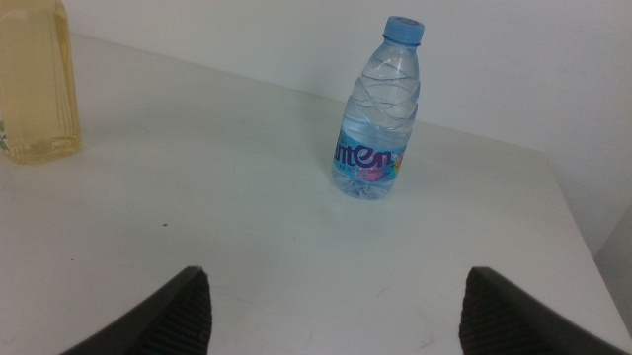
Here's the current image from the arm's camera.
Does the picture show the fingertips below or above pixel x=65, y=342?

above

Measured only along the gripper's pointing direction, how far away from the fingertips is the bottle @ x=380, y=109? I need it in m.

0.276 m

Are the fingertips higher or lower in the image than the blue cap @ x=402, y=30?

lower

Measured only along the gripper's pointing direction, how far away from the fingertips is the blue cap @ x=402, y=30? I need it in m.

0.273 m

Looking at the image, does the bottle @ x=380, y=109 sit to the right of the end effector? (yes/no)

yes

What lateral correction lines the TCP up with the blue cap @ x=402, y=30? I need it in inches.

2.4 in right

